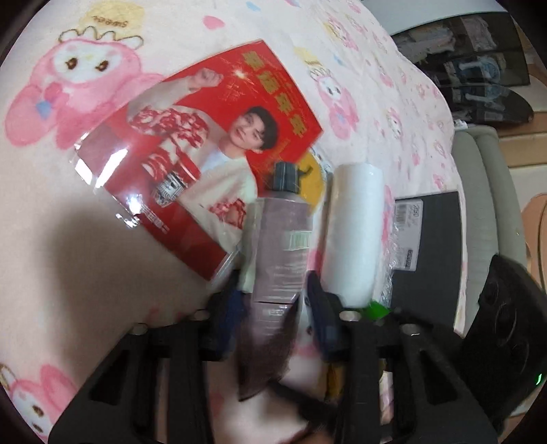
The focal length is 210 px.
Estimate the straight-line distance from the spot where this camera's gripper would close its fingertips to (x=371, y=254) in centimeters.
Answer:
7.0

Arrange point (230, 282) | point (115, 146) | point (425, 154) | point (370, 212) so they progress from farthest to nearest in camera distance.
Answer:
point (425, 154)
point (370, 212)
point (230, 282)
point (115, 146)

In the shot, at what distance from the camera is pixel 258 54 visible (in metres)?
0.108

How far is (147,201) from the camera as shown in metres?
0.074

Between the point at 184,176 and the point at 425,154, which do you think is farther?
the point at 425,154

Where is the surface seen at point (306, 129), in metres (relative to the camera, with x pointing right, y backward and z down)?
(0.023, -0.134, -0.064)

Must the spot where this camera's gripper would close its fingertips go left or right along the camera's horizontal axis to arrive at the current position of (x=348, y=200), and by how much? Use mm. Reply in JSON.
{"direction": "right", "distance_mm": 50}

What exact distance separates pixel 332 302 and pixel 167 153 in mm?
98

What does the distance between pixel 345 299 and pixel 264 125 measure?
4.65 inches

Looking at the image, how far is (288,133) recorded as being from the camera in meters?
0.122

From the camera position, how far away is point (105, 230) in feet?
0.206

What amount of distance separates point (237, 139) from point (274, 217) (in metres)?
0.044

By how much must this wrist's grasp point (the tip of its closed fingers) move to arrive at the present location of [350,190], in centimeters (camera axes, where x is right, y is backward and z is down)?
(5.2, -0.1, -5.7)

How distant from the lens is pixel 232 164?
0.097 m

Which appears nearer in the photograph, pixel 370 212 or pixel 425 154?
pixel 370 212

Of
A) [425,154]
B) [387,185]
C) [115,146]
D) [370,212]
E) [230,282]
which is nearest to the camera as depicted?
[115,146]

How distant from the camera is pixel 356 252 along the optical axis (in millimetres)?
127

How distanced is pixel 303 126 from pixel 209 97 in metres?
0.069

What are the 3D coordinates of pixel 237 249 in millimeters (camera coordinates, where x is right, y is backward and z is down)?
(-16, -98, 12)

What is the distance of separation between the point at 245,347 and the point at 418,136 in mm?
653

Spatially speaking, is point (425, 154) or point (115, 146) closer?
point (115, 146)

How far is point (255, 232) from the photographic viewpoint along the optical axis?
9.3 cm

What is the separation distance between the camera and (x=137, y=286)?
7.0cm

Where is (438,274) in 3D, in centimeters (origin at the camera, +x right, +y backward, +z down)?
(19.1, -18.0, 5.9)

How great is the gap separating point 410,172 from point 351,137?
232 millimetres

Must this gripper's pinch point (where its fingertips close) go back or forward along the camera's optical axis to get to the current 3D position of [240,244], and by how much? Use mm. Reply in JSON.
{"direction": "back", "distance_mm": 32}

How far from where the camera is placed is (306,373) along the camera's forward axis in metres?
0.134
